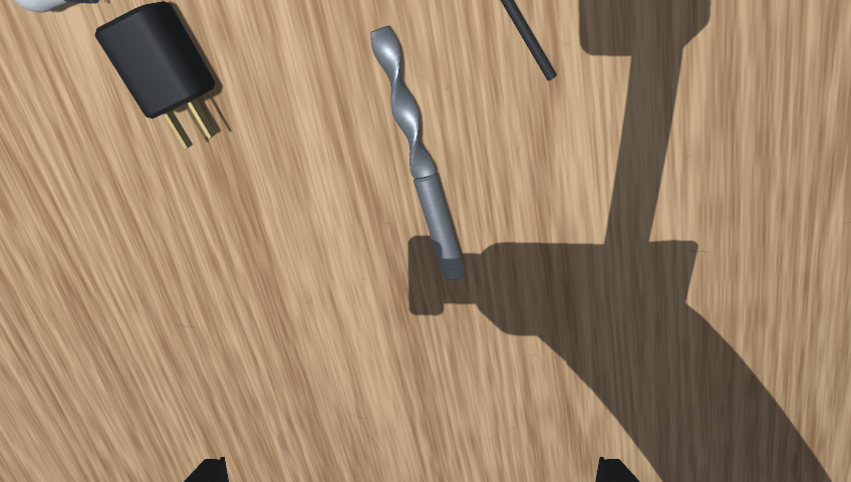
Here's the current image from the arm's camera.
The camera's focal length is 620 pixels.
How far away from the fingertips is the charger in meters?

0.206 m

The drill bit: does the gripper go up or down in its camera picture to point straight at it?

up

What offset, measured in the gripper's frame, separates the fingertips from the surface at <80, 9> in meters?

left by 0.150 m, then up by 0.076 m, then forward by 0.198 m

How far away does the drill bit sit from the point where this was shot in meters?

0.291 m

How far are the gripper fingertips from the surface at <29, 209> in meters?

0.284 m

